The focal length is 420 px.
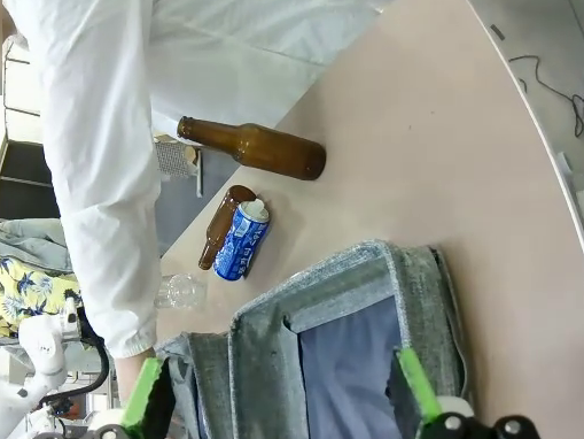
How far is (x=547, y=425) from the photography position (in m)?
0.239

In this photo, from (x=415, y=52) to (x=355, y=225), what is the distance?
21.1 cm

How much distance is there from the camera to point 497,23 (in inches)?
50.17

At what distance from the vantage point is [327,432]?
0.437 meters

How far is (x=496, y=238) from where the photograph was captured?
1.035ft

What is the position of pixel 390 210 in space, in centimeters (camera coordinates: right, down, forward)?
(10.4, -1.0, 42.8)

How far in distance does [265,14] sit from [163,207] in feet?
13.030

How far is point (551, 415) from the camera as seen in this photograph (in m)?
0.240

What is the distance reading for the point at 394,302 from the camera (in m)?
0.392

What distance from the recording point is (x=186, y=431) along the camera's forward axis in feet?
2.416

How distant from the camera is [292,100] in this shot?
2.077 ft

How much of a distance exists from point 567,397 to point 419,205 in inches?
8.94

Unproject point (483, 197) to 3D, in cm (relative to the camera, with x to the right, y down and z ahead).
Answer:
(16.6, -2.1, 33.2)

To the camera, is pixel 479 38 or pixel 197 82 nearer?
pixel 479 38

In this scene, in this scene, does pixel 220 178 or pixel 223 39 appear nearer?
pixel 223 39

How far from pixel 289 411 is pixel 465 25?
49.6 centimetres

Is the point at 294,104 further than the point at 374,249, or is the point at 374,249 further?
the point at 294,104
